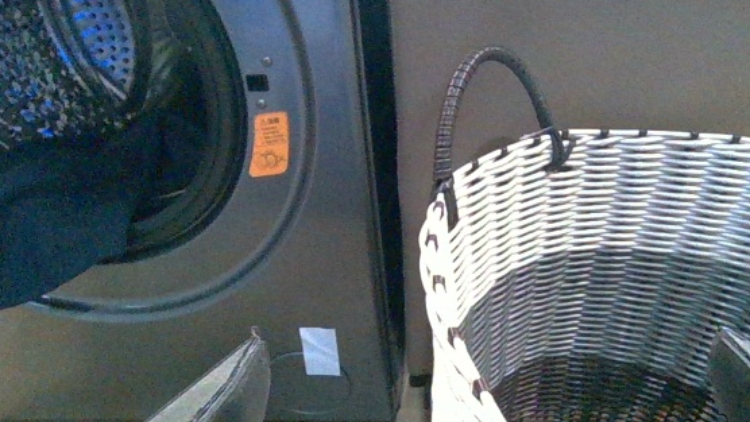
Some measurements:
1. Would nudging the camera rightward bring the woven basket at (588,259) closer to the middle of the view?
yes
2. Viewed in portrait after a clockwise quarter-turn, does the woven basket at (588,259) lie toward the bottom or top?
bottom
